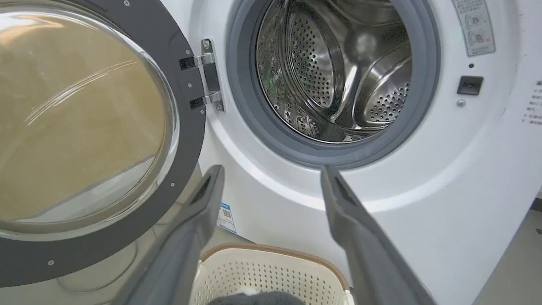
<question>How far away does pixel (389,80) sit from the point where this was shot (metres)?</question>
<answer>0.647 m</answer>
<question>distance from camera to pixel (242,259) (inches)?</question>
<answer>20.4 in</answer>
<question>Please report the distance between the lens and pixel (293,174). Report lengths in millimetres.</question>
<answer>487 mm</answer>
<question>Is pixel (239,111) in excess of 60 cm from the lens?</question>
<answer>no</answer>
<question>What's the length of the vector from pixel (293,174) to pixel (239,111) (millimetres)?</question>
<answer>166 mm</answer>
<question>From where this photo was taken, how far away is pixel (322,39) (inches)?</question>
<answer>27.5 in</answer>
